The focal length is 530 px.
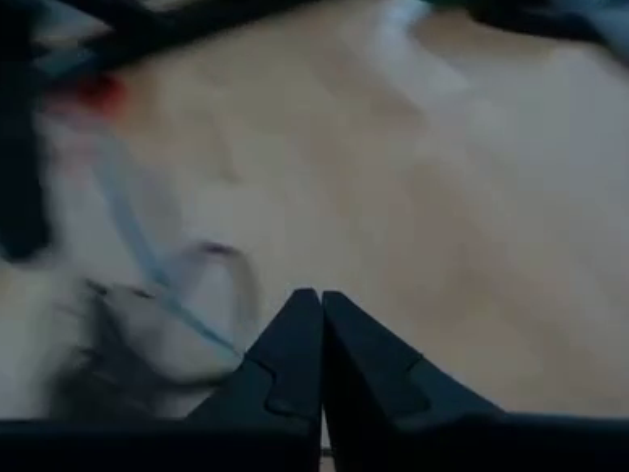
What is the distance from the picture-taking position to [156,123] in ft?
1.349

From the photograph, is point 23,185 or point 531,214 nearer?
point 23,185

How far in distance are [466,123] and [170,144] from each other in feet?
0.685

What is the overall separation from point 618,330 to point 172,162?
283mm

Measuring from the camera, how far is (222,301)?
0.270 m

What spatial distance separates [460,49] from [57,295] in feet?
1.112

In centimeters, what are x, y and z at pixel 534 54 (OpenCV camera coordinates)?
(15.7, -13.1, 39.0)

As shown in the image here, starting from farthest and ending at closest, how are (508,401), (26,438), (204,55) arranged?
(204,55) → (508,401) → (26,438)

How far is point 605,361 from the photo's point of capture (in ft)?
0.719

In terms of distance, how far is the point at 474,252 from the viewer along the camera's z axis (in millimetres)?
268

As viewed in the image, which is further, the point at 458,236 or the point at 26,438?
the point at 458,236

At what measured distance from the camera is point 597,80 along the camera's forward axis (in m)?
0.356

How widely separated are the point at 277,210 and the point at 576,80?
0.716 ft

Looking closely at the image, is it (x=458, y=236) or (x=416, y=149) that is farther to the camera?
(x=416, y=149)

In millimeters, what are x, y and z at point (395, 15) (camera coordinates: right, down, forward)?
(72, -199, 477)

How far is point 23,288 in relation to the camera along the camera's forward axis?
0.987ft

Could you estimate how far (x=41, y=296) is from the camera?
29.4cm

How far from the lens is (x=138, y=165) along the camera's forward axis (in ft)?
1.226

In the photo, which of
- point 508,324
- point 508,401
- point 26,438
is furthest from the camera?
point 508,324

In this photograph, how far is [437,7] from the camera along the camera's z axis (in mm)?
472

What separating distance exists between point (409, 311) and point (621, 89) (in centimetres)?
21.5

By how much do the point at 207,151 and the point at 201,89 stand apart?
0.096 m

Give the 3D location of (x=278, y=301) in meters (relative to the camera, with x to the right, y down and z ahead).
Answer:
(-0.018, 0.033, 0.265)
